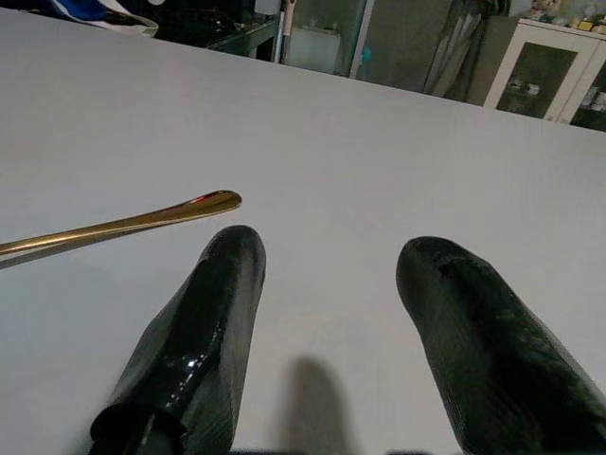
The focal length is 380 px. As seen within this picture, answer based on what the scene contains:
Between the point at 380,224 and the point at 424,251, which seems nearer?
the point at 424,251

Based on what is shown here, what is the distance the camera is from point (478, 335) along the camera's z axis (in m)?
0.07

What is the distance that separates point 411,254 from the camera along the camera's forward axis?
0.09 metres

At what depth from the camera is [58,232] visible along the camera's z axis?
0.16m

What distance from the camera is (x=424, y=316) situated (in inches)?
3.42

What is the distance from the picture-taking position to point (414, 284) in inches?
3.65

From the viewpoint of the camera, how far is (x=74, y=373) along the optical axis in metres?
0.11

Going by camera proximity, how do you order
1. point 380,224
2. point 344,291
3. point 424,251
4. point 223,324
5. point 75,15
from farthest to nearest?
point 75,15 → point 380,224 → point 344,291 → point 424,251 → point 223,324

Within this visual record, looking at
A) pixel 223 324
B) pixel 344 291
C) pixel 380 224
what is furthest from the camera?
pixel 380 224

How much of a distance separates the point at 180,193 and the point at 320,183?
0.297ft

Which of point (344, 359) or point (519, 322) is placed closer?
point (519, 322)

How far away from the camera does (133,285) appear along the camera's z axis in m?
0.15

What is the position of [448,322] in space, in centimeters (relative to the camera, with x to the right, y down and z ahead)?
(2.8, 1.9, 7.4)

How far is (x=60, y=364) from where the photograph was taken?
0.11 metres

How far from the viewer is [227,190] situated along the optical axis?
222 mm

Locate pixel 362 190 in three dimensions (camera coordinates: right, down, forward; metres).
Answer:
(0.040, -0.023, 0.257)

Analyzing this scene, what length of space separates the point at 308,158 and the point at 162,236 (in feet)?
0.46

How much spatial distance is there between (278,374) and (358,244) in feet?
0.30

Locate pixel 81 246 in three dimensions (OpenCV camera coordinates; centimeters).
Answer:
(-9.3, 0.9, 16.0)

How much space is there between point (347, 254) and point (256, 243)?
98mm

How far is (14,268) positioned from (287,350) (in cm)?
10.7

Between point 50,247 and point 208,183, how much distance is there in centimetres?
9.0

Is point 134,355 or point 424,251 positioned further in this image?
point 424,251
